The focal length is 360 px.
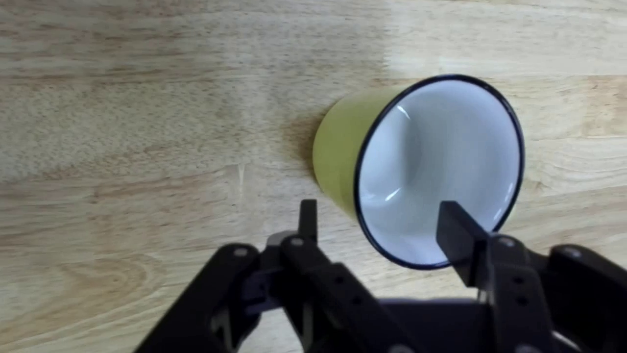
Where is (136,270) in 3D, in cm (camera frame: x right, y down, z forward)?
(-11.1, 5.7, 22.4)

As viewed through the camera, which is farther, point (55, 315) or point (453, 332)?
point (55, 315)

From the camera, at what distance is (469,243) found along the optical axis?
5.31 inches

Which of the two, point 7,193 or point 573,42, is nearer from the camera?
point 7,193

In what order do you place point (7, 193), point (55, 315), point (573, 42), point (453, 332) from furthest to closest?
point (573, 42)
point (55, 315)
point (7, 193)
point (453, 332)

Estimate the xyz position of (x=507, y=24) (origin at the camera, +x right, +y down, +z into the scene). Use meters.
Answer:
(0.141, -0.113, 0.264)

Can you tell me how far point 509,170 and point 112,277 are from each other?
235 millimetres

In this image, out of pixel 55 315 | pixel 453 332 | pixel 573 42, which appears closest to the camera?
pixel 453 332

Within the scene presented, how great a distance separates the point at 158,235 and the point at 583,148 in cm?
35.2

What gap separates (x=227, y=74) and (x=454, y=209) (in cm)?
14.7

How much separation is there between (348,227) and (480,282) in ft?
0.46

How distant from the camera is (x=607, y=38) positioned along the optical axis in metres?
0.30

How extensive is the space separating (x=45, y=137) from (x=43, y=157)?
0.01 meters

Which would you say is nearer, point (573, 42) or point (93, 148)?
point (93, 148)

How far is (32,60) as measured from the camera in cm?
18.3

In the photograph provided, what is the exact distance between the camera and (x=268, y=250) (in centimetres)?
12.6

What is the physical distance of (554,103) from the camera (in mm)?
295

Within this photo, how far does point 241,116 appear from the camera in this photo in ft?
0.73

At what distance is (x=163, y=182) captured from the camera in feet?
0.71

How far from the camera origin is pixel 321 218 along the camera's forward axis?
0.837ft

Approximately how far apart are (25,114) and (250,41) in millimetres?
125

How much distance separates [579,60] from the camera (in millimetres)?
292

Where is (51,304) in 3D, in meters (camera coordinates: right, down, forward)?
(-0.157, 0.075, 0.214)
